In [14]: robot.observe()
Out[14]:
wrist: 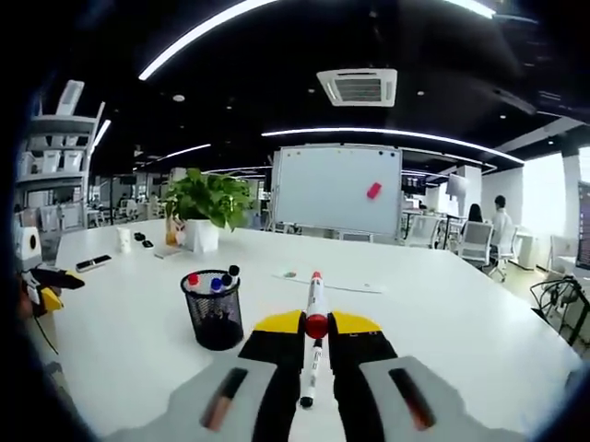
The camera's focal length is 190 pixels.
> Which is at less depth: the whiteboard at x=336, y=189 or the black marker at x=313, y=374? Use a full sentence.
In the comparison between the whiteboard at x=336, y=189 and the black marker at x=313, y=374, the closer to the camera is the black marker.
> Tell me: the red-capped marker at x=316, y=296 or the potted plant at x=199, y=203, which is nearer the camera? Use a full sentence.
Of the two, the red-capped marker at x=316, y=296 and the potted plant at x=199, y=203, the one nearest the camera is the red-capped marker.
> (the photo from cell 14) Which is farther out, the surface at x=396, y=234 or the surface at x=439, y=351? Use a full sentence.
Of the surface at x=396, y=234 and the surface at x=439, y=351, the more remote from the camera is the surface at x=396, y=234.
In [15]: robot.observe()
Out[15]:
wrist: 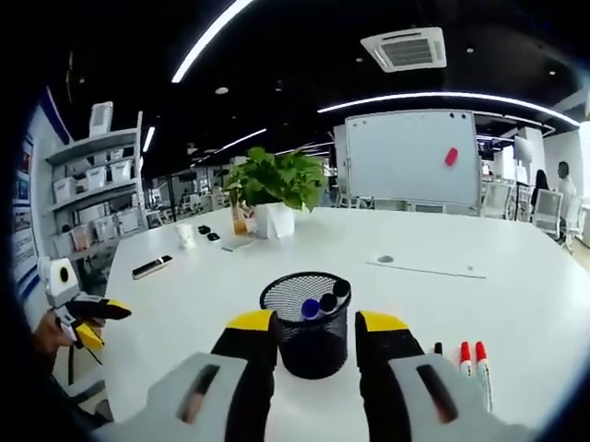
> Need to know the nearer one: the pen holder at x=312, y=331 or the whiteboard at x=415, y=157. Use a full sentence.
The nearer to the camera, of the pen holder at x=312, y=331 and the whiteboard at x=415, y=157, is the pen holder.
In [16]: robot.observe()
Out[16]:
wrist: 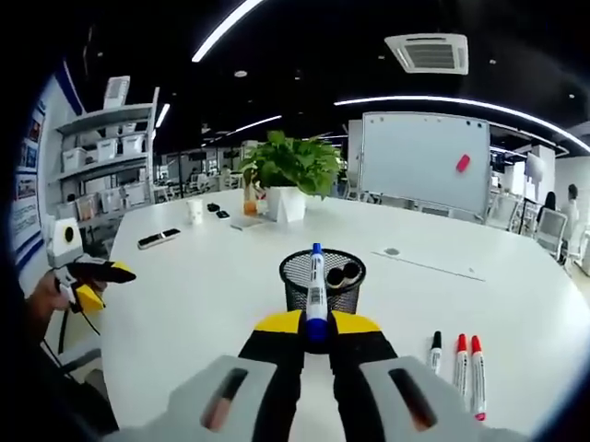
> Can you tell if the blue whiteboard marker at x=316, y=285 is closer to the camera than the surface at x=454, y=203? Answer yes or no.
Yes.
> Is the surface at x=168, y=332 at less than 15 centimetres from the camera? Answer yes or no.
No.
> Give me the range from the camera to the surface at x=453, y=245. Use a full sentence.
The range from the camera to the surface at x=453, y=245 is 46.9 centimetres.
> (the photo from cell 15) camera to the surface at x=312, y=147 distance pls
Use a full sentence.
The surface at x=312, y=147 sits 510.9 centimetres from the camera.
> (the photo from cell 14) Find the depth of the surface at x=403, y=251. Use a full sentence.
The surface at x=403, y=251 sits 83.5 centimetres from the camera.
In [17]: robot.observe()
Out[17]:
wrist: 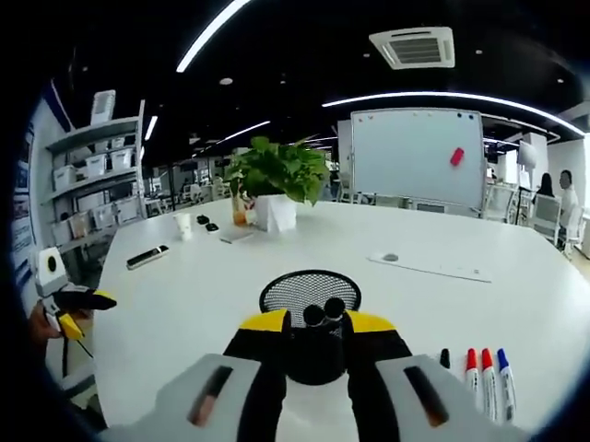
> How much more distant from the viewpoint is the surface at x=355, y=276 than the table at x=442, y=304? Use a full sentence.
The depth offset of the surface at x=355, y=276 relative to the table at x=442, y=304 is 12.1 centimetres.
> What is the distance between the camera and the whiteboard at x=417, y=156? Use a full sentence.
The whiteboard at x=417, y=156 appears at a camera distance of 99.9 centimetres.
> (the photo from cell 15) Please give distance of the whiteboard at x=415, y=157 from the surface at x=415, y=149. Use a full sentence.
As the crow flies, the whiteboard at x=415, y=157 to the surface at x=415, y=149 is 4.7 centimetres.
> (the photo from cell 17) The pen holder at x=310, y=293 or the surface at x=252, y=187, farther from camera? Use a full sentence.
Of the pen holder at x=310, y=293 and the surface at x=252, y=187, the one farther from the camera is the surface at x=252, y=187.
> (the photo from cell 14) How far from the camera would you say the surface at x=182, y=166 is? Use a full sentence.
The surface at x=182, y=166 sits 463.6 centimetres from the camera.
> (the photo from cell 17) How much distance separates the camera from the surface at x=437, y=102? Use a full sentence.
The surface at x=437, y=102 appears at a camera distance of 292.1 centimetres.
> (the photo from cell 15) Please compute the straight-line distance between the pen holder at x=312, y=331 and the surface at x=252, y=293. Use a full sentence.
The pen holder at x=312, y=331 and the surface at x=252, y=293 sit about 24.7 centimetres from each other.
